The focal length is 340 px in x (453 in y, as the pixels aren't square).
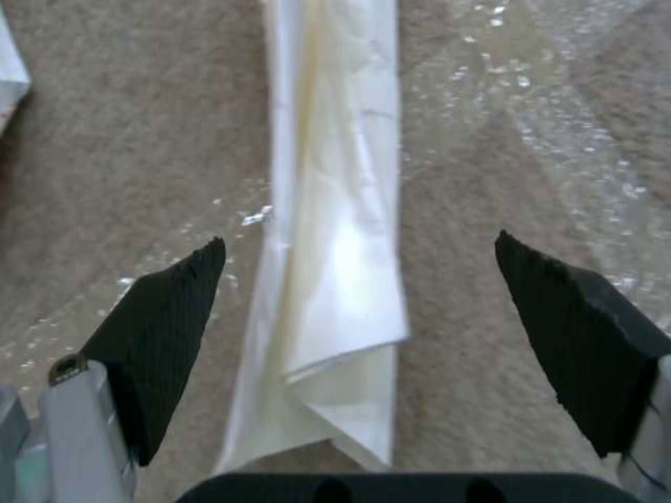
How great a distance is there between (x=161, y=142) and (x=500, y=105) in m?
0.168

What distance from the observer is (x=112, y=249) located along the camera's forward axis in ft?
0.498

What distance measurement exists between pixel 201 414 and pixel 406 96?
147mm

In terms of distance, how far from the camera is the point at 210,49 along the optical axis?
0.170 m

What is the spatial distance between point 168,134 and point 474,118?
0.494 ft

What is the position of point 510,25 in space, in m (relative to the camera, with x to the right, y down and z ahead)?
(0.092, -0.092, 0.180)

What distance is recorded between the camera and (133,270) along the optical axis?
0.497ft

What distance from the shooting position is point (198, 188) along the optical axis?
15.8cm

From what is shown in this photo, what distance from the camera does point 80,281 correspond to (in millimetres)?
149

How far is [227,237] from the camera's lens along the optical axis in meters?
0.155

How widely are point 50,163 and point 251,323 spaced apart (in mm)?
111

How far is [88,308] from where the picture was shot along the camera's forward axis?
5.80 inches

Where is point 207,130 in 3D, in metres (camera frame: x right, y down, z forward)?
(-0.063, -0.045, 0.163)

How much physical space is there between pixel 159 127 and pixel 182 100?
0.048 ft

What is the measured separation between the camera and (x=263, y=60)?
0.171m

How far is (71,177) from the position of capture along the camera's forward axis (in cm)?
15.7

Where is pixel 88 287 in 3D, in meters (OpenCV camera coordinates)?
(-0.110, 0.011, 0.149)

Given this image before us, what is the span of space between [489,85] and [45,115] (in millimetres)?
218
